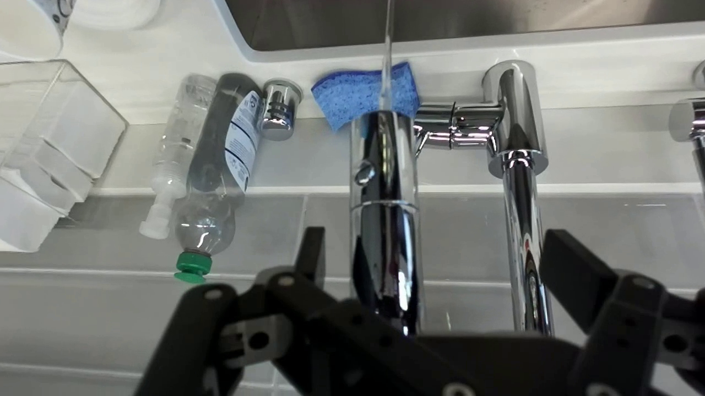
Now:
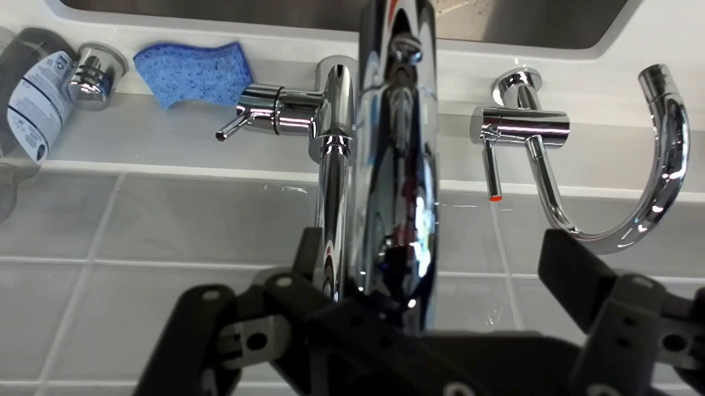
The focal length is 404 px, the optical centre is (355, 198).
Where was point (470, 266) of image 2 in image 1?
[679, 281]
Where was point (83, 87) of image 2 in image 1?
[272, 121]
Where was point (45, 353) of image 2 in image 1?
hidden
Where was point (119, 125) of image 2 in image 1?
[298, 150]
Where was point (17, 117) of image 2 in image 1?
[231, 157]
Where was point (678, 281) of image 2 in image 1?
out of view
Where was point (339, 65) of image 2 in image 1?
[510, 69]
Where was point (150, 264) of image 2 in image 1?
[342, 280]
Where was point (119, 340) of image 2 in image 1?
hidden
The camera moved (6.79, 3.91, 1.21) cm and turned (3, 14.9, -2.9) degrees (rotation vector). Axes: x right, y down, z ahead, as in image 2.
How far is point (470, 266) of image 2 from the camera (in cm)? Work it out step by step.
Same point in image 1: (679, 281)
Lens distortion: small
Corrected for the turn = (679, 281) rotated by (-3, -14.9, 2.9) degrees = (532, 301)
Parallax in x = 532 - 470 = 62 px
Pixels from centre = 532 - 355 = 177 px
Depth = (focal length * move right - pixels from centre * move ahead) / parallax = (404 * 6.79 - 177 * 1.21) / 62 = (2743.16 - 214.17) / 62 = 2528.99 / 62 = 40.8 cm
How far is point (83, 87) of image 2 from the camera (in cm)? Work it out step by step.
Same point in image 1: (272, 121)
Lens distortion: small
Corrected for the turn = (272, 121) rotated by (-3, -14.9, 2.9) degrees = (159, 130)
Parallax in x = 159 - 83 = 76 px
Pixels from centre = 159 - 355 = -196 px
Depth = (focal length * move right - pixels from centre * move ahead) / parallax = (404 * 6.79 - (-196) * 1.21) / 76 = (2743.16 - (-237.16)) / 76 = 2980.32 / 76 = 39.2 cm
